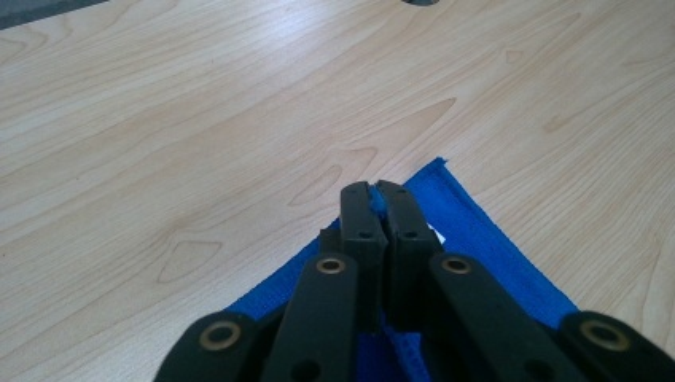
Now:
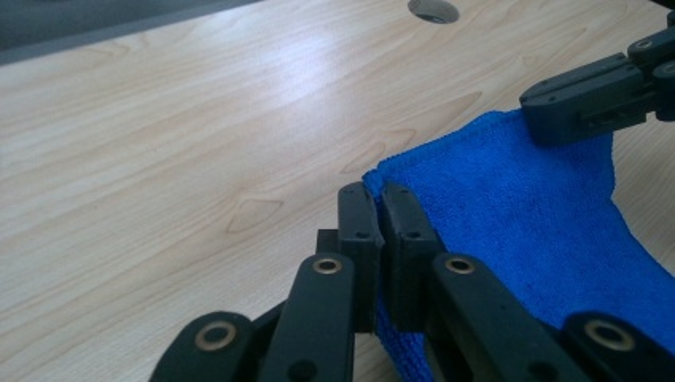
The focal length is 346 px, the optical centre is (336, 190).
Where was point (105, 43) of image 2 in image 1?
[16, 29]
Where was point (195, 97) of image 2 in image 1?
[127, 106]
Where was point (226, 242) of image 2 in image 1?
[157, 295]
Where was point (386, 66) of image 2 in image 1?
[352, 63]
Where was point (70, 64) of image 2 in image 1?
out of view
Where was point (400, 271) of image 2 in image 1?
on the gripper
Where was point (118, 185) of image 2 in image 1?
[32, 225]
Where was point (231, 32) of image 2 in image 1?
[174, 16]
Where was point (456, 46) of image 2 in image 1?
[433, 37]
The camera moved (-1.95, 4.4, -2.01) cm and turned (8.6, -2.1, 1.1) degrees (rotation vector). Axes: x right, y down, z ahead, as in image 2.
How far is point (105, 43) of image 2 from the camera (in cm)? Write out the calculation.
Match in image 1: (16, 29)
Lens distortion: small
With the camera's turn undone = (16, 29) rotated by (-8.6, 2.1, -1.1) degrees = (52, 98)
Parallax in y = 98 - 43 = 55 px
Pixels from centre = 98 - 190 = -92 px
Depth = (focal length * move down - pixels from centre * move ahead) / parallax = (346 * 4.4 - (-92) * (-2.01)) / 55 = (1522.4 - 184.92) / 55 = 1337.48 / 55 = 24.3 cm
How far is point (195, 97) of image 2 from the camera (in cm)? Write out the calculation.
Match in image 1: (127, 106)
Lens distortion: small
With the camera's turn undone = (127, 106) rotated by (-8.6, 2.1, -1.1) degrees = (148, 164)
Parallax in y = 164 - 97 = 67 px
Pixels from centre = 164 - 190 = -26 px
Depth = (focal length * move down - pixels from centre * move ahead) / parallax = (346 * 4.4 - (-26) * (-2.01)) / 67 = (1522.4 - 52.26) / 67 = 1470.14 / 67 = 21.9 cm
